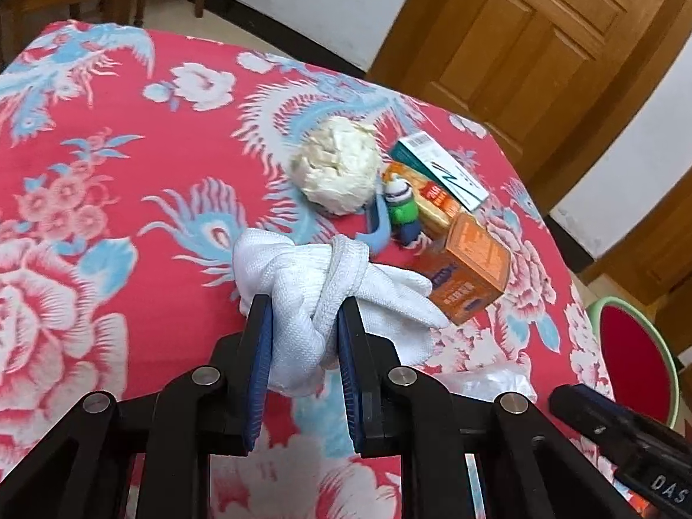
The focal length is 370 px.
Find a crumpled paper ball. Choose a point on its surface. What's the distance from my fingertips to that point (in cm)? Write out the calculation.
Where the fingertips would meet: at (307, 306), depth ~ 13.1 cm
Crumpled paper ball: at (335, 171), depth ~ 22.2 cm
Ahead = object depth - fingertip depth = 22.2 - 13.1 = 9.1 cm
Right of the fingertips ~ 1.7 cm
Down from the fingertips ~ -6.0 cm
Total distance = sqrt(ahead**2 + right**2 + down**2) = sqrt(9.1**2 + 1.7**2 + (-6.0)**2) = 11.0 cm
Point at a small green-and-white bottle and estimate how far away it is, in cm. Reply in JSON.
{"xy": [401, 213], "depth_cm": 23.9}
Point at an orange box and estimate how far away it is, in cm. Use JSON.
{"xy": [468, 273], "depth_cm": 19.5}
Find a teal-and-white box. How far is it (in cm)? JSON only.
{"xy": [440, 168], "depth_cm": 30.1}
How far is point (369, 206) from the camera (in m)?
0.251
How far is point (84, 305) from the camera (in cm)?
14.7
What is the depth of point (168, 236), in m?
0.190
